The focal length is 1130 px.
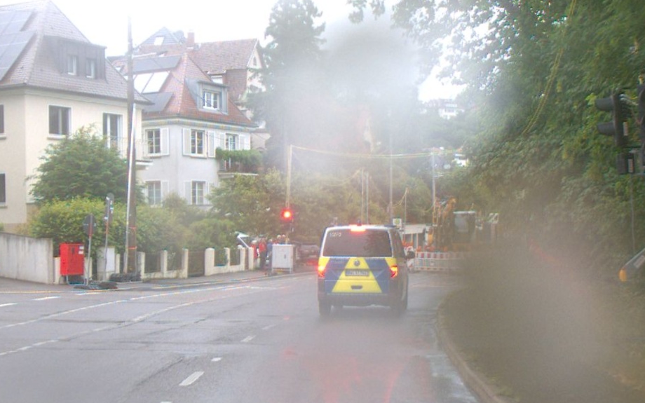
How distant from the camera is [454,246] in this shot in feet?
192

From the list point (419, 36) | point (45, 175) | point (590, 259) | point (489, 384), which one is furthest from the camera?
point (45, 175)

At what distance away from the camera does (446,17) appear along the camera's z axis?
106ft

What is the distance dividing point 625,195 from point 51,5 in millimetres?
42825

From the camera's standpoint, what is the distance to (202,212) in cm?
6364

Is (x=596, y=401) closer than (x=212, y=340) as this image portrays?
Yes

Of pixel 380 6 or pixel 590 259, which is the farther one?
pixel 380 6

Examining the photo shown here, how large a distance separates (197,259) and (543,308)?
33.3 m

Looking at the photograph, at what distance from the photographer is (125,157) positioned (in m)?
48.7

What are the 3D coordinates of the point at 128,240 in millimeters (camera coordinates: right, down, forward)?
(-6799, 1295, 39368)

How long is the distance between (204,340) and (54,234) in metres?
20.0

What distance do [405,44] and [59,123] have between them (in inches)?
961

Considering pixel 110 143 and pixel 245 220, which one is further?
pixel 245 220

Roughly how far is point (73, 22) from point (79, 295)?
91.2 ft

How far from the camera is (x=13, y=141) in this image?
5103cm

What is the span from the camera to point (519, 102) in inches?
934

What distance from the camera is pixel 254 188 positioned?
63.5 meters

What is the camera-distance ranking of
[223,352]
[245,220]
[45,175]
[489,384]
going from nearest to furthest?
[489,384] → [223,352] → [45,175] → [245,220]

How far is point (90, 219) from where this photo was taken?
34.8 meters

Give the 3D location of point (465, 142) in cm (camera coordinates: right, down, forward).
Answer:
(297, -117, 2394)

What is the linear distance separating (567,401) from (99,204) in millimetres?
30504

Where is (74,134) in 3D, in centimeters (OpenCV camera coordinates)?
(-1180, -302, 5342)

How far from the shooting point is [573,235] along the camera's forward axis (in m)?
22.6
